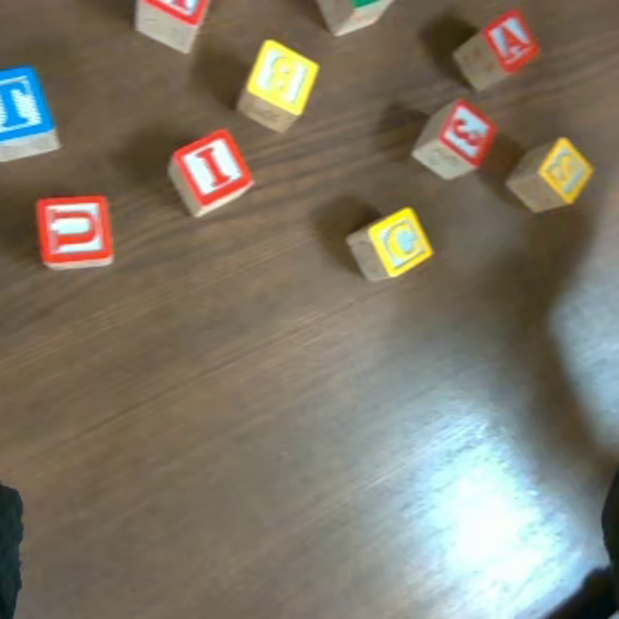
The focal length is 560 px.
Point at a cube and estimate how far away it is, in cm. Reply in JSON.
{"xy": [459, 131], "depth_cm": 31.8}
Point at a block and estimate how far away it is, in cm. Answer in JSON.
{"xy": [6, 97], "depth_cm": 24.8}
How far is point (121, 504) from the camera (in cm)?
28.9
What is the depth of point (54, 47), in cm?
28.3
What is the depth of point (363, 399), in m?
0.332
